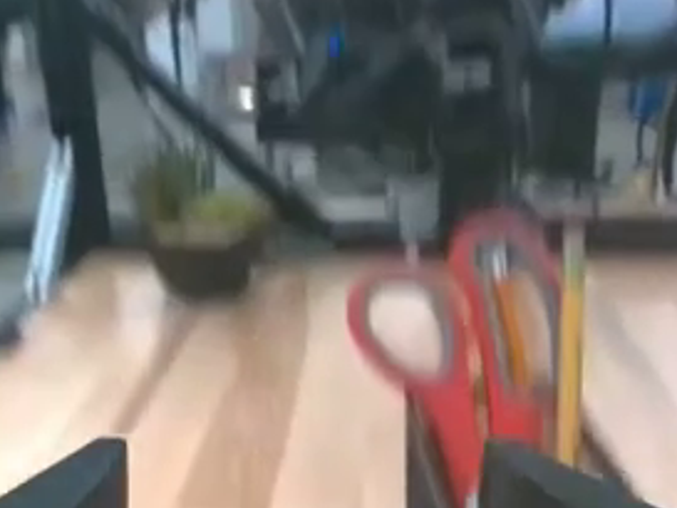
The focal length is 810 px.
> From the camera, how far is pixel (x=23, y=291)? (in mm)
679
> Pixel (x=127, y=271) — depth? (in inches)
28.4
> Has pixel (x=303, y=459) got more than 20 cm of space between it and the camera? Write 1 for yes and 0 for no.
1
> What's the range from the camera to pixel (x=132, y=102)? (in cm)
74.8
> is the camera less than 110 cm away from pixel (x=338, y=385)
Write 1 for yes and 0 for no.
1
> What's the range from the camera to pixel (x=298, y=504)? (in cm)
38.9
